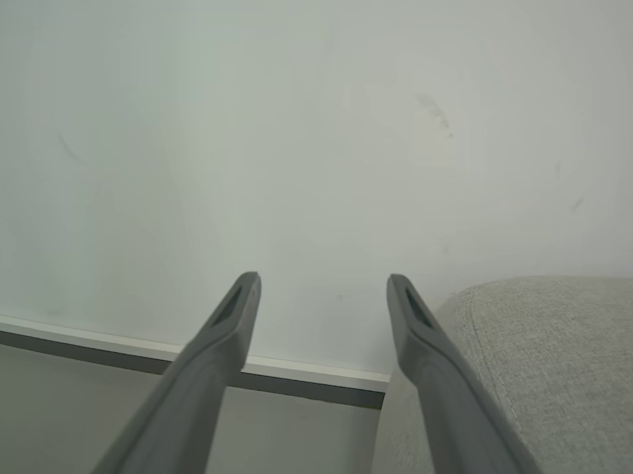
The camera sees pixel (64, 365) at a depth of 523 mm.
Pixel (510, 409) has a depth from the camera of 124 mm.
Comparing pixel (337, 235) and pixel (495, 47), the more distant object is pixel (337, 235).
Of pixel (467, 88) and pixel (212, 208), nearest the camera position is pixel (467, 88).
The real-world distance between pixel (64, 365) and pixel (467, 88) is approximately 699 mm.
